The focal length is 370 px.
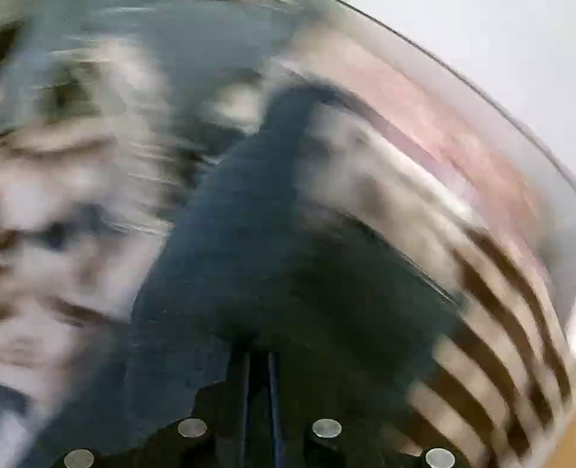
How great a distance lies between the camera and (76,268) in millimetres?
194

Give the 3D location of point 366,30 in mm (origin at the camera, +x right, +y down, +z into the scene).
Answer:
(86, -216, 343)

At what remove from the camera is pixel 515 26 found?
0.835ft

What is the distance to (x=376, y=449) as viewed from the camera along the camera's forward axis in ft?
0.210

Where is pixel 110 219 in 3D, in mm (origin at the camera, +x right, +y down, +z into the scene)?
(-107, -11, 207)

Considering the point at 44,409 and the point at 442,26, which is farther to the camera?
the point at 442,26

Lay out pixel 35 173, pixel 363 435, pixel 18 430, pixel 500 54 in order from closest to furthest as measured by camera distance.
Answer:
pixel 363 435
pixel 18 430
pixel 35 173
pixel 500 54

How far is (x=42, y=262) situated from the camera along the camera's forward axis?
19.3 cm

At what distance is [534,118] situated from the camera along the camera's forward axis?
30.9 cm

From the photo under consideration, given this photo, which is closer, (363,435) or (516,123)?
(363,435)

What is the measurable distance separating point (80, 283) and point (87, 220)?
0.132ft

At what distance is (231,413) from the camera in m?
0.078

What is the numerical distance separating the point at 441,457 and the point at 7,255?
0.254 m

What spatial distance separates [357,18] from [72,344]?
396 mm

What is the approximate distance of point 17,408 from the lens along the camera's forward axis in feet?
0.516

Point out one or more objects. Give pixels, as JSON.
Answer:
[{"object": "jeans", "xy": [261, 239]}, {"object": "brown checked sheet", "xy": [486, 332]}]

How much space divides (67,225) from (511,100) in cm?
40.9

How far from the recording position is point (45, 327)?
17.9cm
